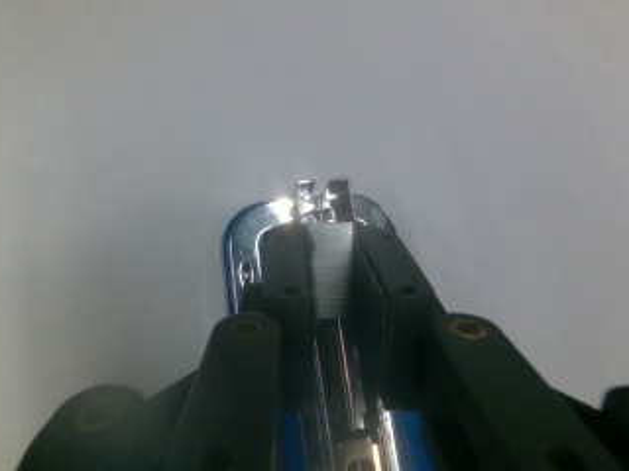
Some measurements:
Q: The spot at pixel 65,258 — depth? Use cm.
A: Around 14 centimetres
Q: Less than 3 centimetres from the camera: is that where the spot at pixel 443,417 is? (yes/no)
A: No
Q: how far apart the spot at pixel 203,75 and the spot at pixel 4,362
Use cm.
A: Around 12 centimetres
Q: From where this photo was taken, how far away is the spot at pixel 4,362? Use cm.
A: Around 13 centimetres
